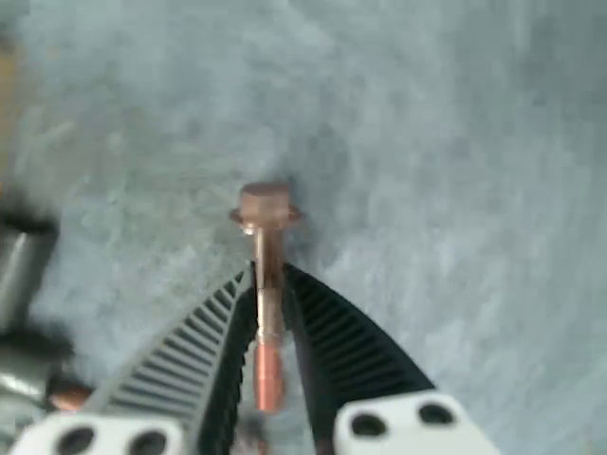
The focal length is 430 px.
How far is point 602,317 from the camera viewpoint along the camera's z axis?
0.124 metres

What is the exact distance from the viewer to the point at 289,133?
0.382ft

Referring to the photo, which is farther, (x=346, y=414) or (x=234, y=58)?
(x=234, y=58)

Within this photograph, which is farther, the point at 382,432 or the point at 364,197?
the point at 364,197

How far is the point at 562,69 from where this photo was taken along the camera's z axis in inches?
4.03

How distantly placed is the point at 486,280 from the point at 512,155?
35 mm

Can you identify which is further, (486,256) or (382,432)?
(486,256)

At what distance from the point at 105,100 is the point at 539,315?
13.8 cm

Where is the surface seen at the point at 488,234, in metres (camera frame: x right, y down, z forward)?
(0.051, 0.002, 0.117)

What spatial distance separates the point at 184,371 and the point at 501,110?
0.096 m

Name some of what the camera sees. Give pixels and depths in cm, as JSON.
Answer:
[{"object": "copper bolt", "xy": [266, 248], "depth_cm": 12.0}]

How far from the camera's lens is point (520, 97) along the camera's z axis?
10.6cm

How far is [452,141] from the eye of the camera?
0.111 m

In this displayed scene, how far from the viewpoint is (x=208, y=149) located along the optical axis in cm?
12.1

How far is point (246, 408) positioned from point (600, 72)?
13.9cm

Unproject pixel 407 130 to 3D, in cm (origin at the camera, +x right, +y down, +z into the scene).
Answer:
(2.7, -2.5, 11.2)

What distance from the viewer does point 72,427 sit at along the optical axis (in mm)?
72

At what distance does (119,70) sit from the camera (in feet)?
0.389
